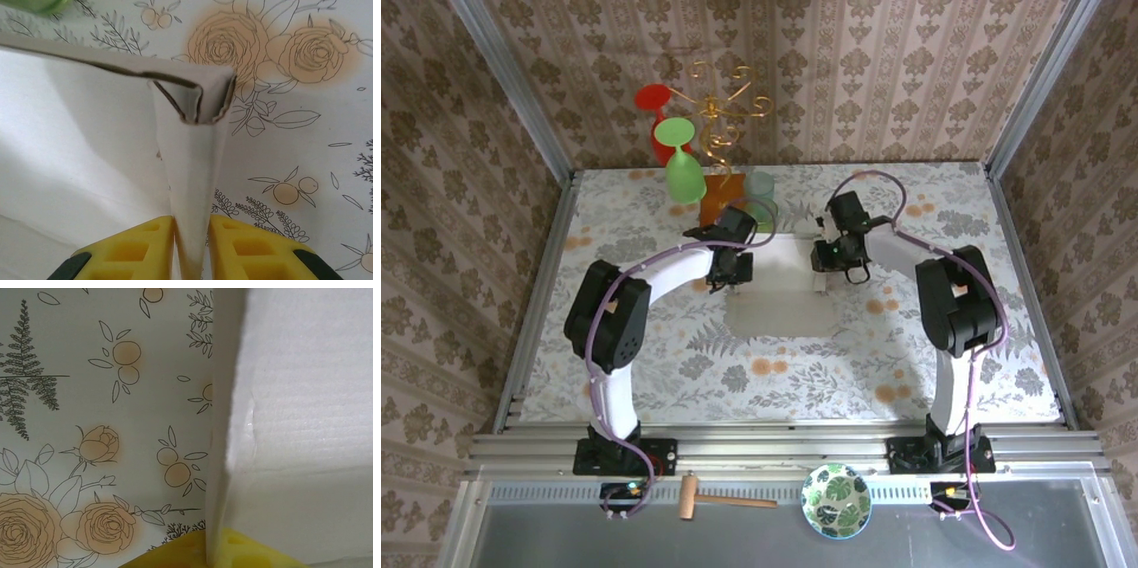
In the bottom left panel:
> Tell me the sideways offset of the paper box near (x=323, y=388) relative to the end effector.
right: 50 millimetres
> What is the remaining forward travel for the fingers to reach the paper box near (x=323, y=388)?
46 millimetres
